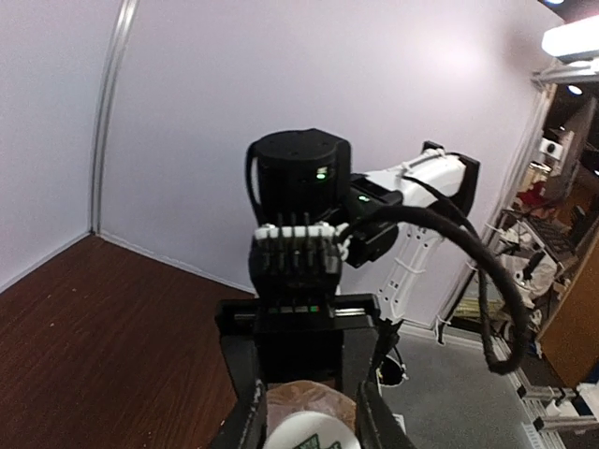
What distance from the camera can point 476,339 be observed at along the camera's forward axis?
821mm

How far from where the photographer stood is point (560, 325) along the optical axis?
7.009ft

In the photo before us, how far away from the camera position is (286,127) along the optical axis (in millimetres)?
660

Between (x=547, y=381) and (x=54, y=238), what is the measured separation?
10.082 feet

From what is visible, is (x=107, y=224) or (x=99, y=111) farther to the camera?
(x=107, y=224)

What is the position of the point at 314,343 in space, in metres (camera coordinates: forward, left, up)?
(0.174, -0.004, -0.063)

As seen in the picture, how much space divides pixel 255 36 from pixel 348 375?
68.6 centimetres

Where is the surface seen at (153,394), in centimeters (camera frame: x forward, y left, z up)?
(40.5, 24.0, -24.8)

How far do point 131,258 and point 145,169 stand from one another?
22.6 cm

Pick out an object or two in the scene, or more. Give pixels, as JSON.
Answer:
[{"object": "white disc", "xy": [309, 432]}]

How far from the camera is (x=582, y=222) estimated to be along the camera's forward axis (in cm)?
230.2

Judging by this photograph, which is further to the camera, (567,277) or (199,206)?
(567,277)

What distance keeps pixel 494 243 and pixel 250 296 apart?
0.611 m

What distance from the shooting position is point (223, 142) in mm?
682

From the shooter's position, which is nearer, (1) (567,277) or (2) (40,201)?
(2) (40,201)

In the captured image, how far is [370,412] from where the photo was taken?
0.240ft

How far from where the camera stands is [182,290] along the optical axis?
2.192 ft

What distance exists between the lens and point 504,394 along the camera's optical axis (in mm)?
611
